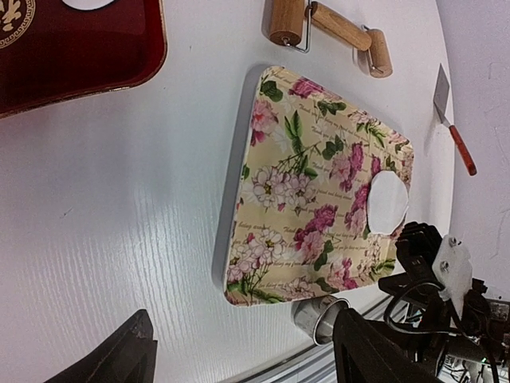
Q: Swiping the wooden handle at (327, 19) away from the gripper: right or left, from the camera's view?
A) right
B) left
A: A) right
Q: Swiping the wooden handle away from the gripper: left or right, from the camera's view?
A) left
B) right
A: B) right
